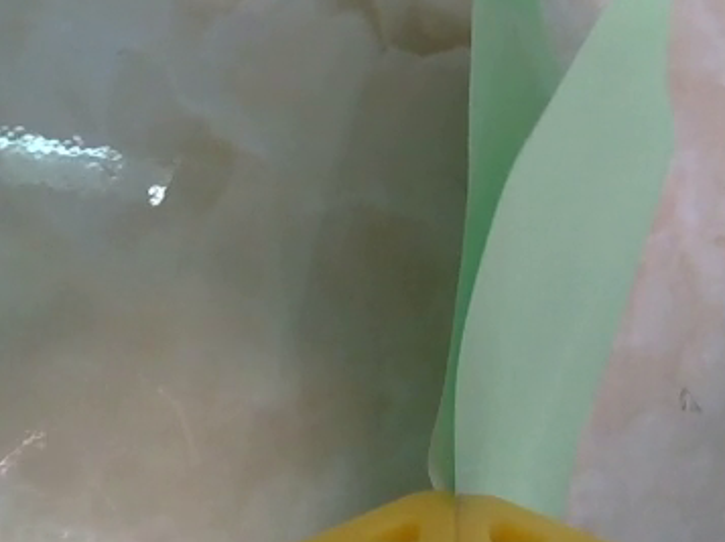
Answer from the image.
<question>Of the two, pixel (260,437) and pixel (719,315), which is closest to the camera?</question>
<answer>pixel (260,437)</answer>
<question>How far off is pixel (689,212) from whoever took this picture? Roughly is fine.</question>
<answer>20 centimeters</answer>
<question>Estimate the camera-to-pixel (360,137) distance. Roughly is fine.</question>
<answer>14 centimeters</answer>
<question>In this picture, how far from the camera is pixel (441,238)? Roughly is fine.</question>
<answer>16 centimeters</answer>
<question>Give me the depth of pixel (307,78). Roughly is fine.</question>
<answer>13 centimeters</answer>
